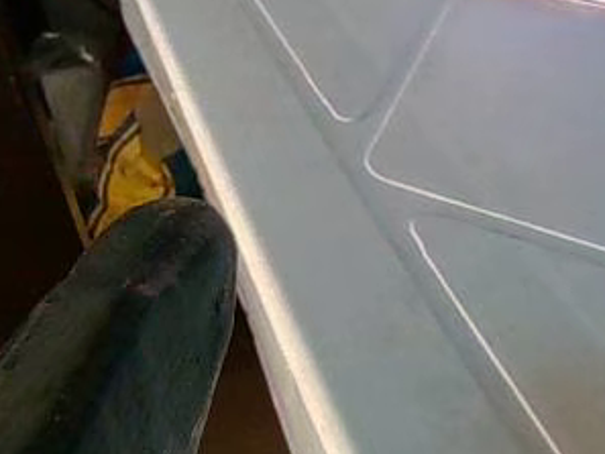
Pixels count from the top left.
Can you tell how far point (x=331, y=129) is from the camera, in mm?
210 mm
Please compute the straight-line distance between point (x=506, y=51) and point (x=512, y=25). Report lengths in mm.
17 mm
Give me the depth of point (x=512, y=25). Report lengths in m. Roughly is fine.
0.24 m
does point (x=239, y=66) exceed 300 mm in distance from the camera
no
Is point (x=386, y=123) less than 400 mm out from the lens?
yes
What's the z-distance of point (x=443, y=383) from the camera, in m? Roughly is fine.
0.15 m
